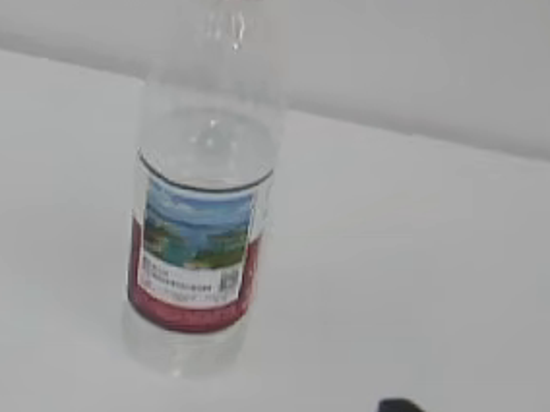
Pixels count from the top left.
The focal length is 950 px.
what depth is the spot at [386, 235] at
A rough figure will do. Somewhere near 23 inches.
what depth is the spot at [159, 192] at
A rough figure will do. Somewhere near 16 inches.
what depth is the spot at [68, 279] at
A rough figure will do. Somewhere near 20 inches.
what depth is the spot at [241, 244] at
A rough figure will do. Somewhere near 17 inches.
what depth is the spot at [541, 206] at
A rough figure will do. Somewhere near 25 inches.
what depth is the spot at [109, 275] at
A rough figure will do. Somewhere near 20 inches.
